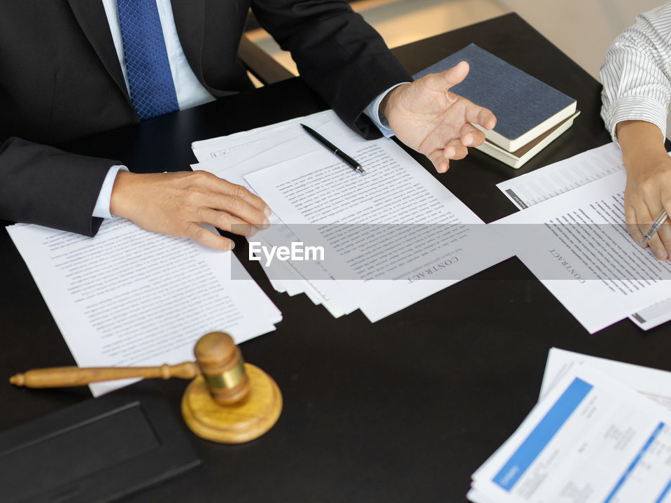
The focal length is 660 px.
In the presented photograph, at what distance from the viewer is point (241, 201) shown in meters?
1.11

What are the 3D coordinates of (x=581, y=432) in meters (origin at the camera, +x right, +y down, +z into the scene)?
(0.31, 0.23, 0.81)

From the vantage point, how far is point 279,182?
121 centimetres

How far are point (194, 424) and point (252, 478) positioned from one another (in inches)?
4.1

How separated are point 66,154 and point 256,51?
0.72 meters

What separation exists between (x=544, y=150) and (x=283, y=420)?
76 cm

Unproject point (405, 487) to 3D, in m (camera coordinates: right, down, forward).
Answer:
(0.08, 0.29, 0.79)

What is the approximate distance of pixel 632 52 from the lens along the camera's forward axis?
1380 millimetres

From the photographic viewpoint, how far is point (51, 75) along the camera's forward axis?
4.62ft

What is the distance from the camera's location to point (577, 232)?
43.5 inches

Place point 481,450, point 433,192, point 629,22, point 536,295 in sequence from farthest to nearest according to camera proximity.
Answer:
point 629,22 > point 433,192 > point 536,295 > point 481,450

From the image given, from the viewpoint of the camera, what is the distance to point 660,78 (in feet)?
4.48

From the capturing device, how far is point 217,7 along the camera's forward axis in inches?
60.0

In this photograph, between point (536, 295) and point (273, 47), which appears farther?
point (273, 47)

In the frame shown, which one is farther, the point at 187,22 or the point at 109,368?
the point at 187,22

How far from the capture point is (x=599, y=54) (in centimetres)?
323

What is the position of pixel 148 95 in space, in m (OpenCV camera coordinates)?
(-0.42, -0.35, 1.51)

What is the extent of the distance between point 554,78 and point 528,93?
14cm

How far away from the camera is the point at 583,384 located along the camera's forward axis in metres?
0.87

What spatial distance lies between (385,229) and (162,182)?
0.39m

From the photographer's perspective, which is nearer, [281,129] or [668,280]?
[668,280]

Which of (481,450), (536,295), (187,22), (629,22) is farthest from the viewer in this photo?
(629,22)

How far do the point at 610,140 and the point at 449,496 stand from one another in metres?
0.85
